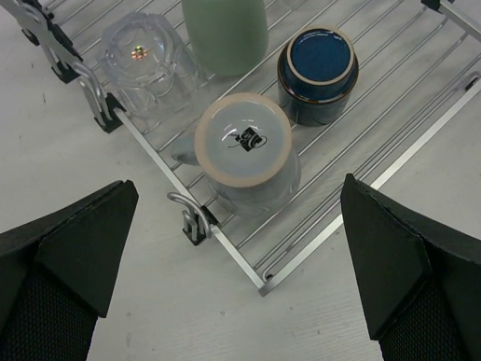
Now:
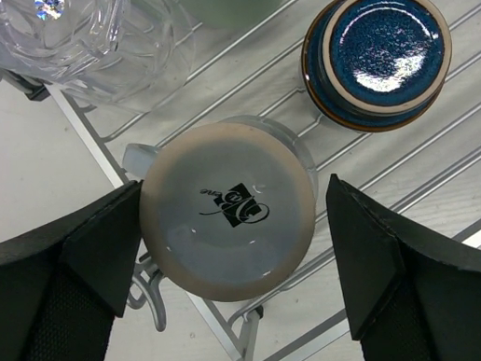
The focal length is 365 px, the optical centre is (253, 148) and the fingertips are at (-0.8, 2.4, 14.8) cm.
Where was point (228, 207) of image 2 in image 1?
[243, 141]
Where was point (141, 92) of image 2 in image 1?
[183, 110]
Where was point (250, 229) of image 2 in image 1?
[257, 150]
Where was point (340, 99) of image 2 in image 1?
[301, 83]
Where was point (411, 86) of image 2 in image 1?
[338, 69]
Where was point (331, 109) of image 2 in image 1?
[297, 93]
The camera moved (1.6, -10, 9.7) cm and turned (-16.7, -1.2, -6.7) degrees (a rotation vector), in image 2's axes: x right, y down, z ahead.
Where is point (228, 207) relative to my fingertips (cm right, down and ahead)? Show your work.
In image 1: (243, 141)
Lens distortion: small
With the camera's turn undone = (243, 141) rotated by (16.7, 1.2, 6.7) degrees = (258, 30)
Disparity in y = 30 - 207 = -177 px
Pixels from centre = 30 - 148 = -118 px
Depth = (focal length · move down - pixels from centre · move ahead) / disparity = (365 · (-10) - (-118) · 9.7) / (-177) = (-3650 - (-1144.6)) / (-177) = -2505.4 / (-177) = 14.2 cm
Right of the camera = (x - centre x) · depth / focal length = (228 - 253) · 14.2 / 365 = -1.0 cm
Down from the camera = (y - centre y) · depth / focal length = (207 - 148) · 14.2 / 365 = 2.3 cm
Offset = (right, down, depth) - fingertips = (-1.0, 2.3, 14.2) - (-0.8, 2.4, 14.8) = (-0.2, -0.1, -0.6) cm
Between the fingers? yes
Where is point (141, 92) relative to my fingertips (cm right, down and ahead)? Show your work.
In image 1: (183, 110)
Lens distortion: small
With the camera's turn undone = (183, 110) rotated by (16.7, 1.2, 6.7) degrees = (197, -12)
Disparity in y = -12 - 92 = -104 px
Pixels from centre = -12 - 148 = -160 px
Depth = (focal length · move down - pixels from centre · move ahead) / disparity = (365 · (-10) - (-160) · 9.7) / (-104) = (-3650 - (-1552)) / (-104) = -2098 / (-104) = 20.2 cm
Right of the camera = (x - centre x) · depth / focal length = (141 - 253) · 20.2 / 365 = -6.2 cm
Down from the camera = (y - centre y) · depth / focal length = (92 - 148) · 20.2 / 365 = -3.1 cm
Offset = (right, down, depth) - fingertips = (-6.2, -3.1, 20.2) - (-0.8, 2.4, 14.8) = (-5.4, -5.5, 5.4) cm
Between the fingers? no
